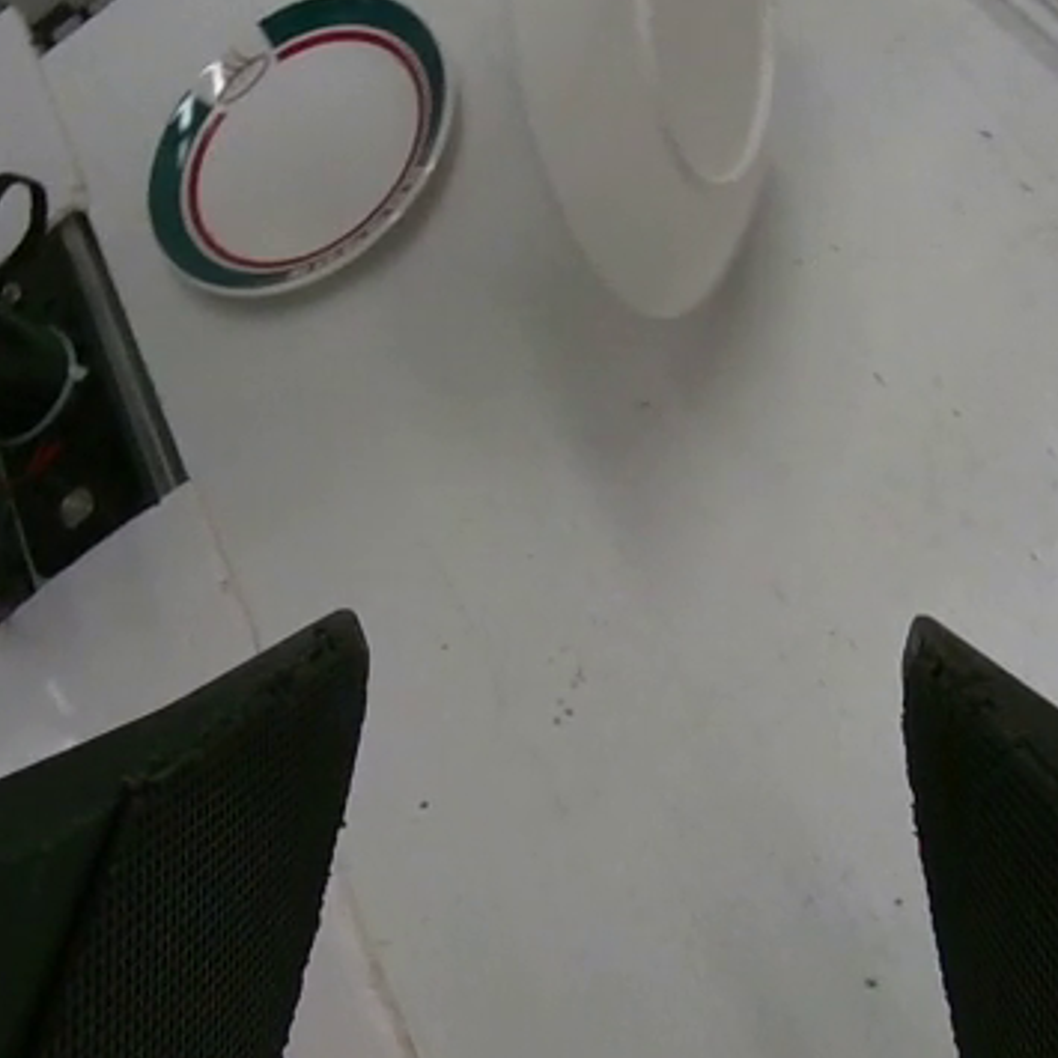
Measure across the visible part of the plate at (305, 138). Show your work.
Physical size ≈ 17.6 cm
Opposite edges: (170, 257), (431, 35)
Size in pixels = √((431 − 170)² + (257 − 35)²) = 343 px
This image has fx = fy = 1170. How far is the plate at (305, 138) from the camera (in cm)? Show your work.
Distance from the camera = focal length × physical size / size in pixels = 1170 × 17.6 / 343 = 60.0 cm
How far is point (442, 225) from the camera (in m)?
0.562
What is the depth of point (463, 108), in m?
0.582
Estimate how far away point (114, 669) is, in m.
0.537
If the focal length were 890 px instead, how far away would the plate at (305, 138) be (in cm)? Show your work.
Distance from the camera = focal length × physical size / size in pixels = 890 × 17.6 / 343 = 45.7 cm
